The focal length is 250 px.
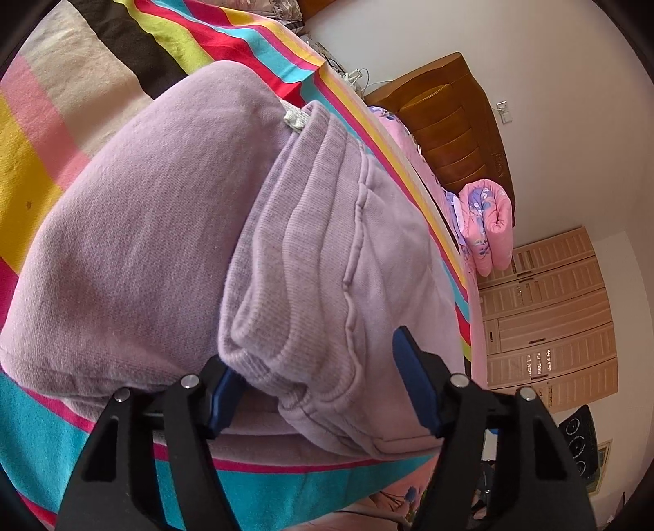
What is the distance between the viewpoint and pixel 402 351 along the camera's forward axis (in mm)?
101

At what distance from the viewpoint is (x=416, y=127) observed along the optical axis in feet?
4.247

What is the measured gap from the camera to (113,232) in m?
0.066

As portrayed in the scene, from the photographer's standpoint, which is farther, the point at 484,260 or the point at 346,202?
the point at 484,260

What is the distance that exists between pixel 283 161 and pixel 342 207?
0.136ft

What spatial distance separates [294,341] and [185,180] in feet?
0.257

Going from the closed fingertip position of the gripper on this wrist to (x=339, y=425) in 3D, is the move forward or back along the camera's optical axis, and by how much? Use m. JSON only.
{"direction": "back", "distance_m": 0.033}

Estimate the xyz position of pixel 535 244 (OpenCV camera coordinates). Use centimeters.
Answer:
(253.0, -29.4, 225.6)

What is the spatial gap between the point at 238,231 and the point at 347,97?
0.366m

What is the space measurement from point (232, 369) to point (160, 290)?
0.128 feet

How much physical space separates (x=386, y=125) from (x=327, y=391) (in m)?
1.266

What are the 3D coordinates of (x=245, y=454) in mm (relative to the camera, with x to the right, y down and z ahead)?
(-39, 88, 92)

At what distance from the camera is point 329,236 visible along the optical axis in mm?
122

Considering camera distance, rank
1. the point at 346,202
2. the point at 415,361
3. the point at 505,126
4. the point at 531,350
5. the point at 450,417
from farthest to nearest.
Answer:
the point at 531,350, the point at 505,126, the point at 346,202, the point at 415,361, the point at 450,417

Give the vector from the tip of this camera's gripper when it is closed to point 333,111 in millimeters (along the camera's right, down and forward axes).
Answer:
(10, -242, 155)

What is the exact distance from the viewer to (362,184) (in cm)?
15.5

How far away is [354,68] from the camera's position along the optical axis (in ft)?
3.781

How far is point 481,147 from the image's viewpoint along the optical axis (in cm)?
136.2

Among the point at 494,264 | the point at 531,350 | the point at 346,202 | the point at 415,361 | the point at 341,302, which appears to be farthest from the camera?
the point at 531,350

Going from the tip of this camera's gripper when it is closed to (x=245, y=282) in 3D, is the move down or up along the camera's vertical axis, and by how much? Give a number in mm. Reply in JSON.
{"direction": "up", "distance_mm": 30}

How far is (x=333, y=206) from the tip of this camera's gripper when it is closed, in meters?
0.069

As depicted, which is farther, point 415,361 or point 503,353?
point 503,353

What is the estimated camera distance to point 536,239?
2235 mm

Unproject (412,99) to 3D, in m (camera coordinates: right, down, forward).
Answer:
(0.507, -0.995, 1.173)

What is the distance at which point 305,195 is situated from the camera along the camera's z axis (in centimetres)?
12.4

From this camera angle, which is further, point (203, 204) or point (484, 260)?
point (484, 260)

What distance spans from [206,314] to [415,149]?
1479 millimetres
